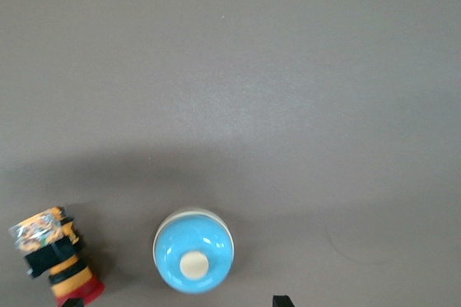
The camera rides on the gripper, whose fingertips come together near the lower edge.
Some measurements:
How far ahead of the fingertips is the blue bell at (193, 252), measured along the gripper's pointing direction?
5.7 centimeters
